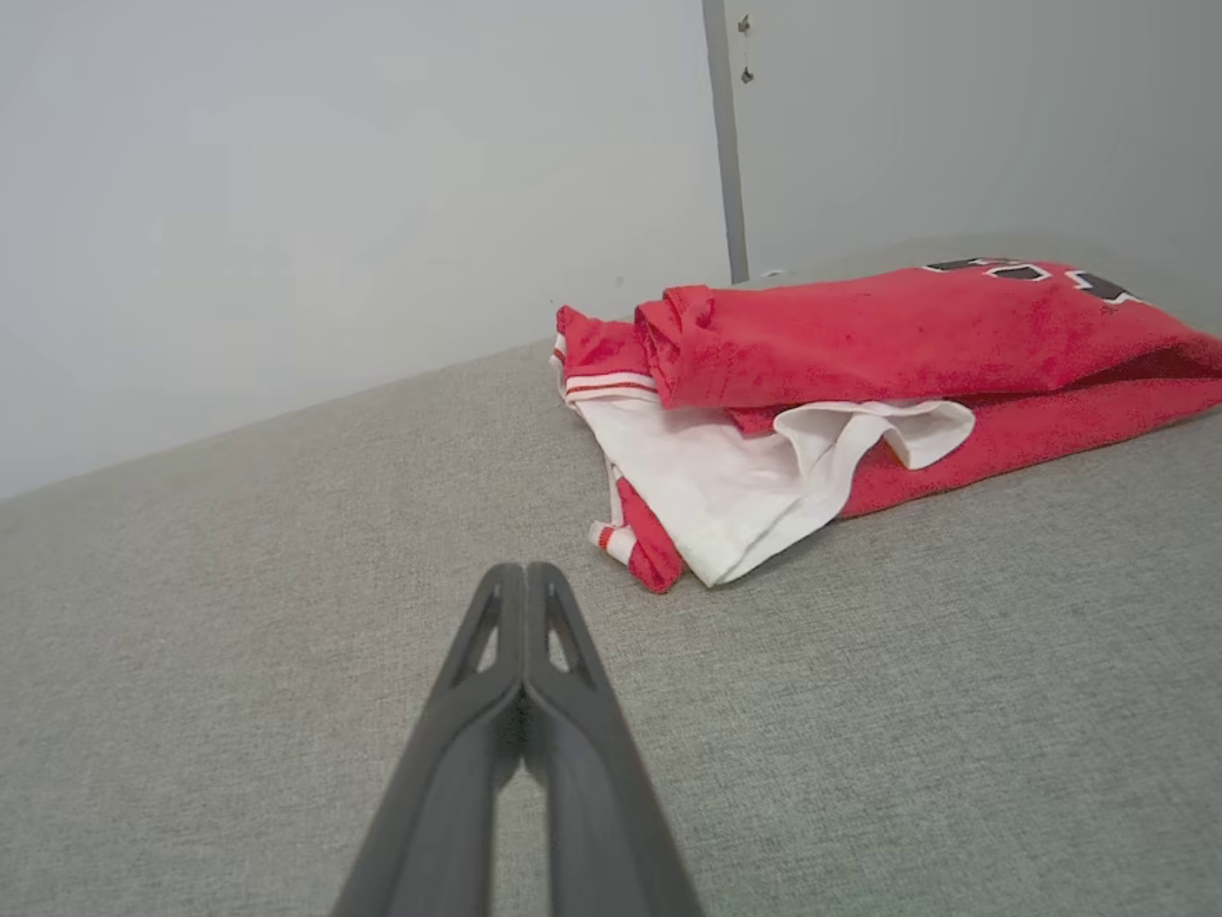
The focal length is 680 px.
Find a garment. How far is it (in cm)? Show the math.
Location: (987, 363)
Opposite edges: (605, 452), (1219, 340)
Apparent size = √((1219 − 605)² + (452 − 340)²) = 624 px
Actual size ≈ 22.3 cm
Depth = focal length × actual size / apparent size = 680 × 22.3 / 624 = 24.3 cm
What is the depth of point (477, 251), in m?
0.606
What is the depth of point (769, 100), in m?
0.622
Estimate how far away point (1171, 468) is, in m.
0.232
